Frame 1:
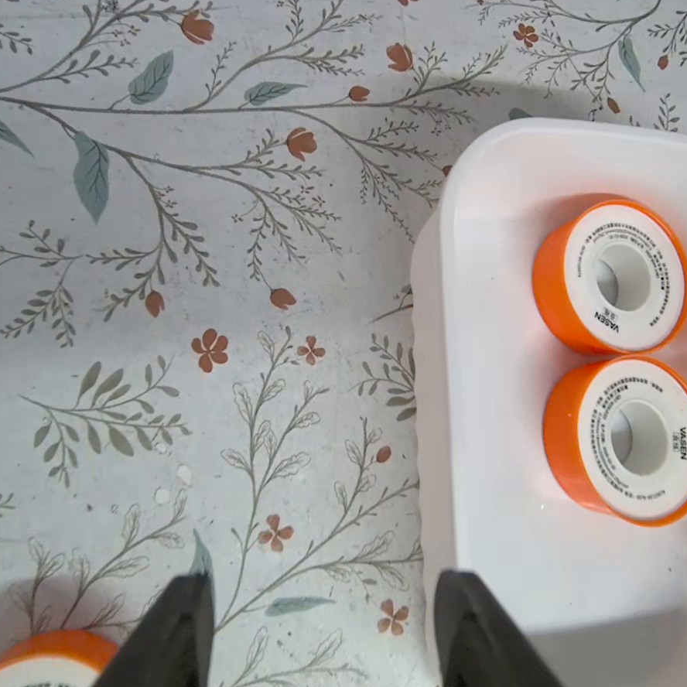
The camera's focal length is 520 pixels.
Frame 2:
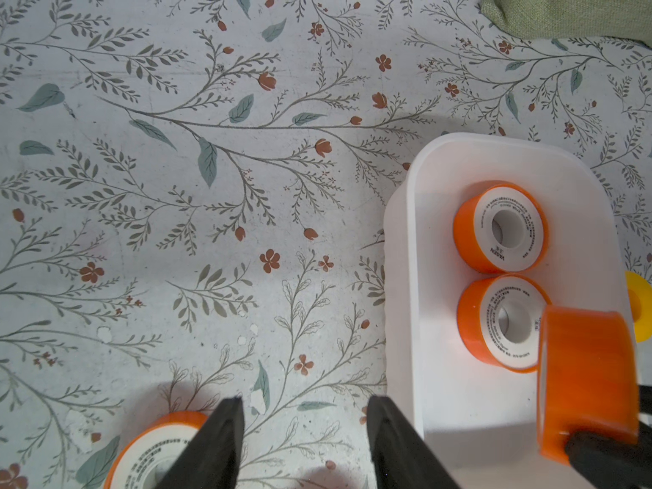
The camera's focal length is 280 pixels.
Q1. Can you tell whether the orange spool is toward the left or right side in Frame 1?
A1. Left

